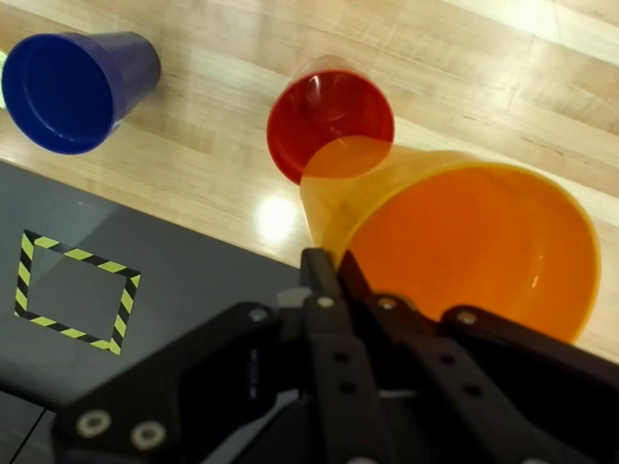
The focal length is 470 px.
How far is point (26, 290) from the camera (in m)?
1.94
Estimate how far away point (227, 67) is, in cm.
46.8
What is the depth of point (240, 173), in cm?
51.8
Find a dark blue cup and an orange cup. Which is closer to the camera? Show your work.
Dark blue cup: at (91, 91), depth ≈ 43.8 cm
Orange cup: at (471, 245), depth ≈ 20.9 cm
Comparison: 20.9 < 43.8
Closer to the camera: orange cup
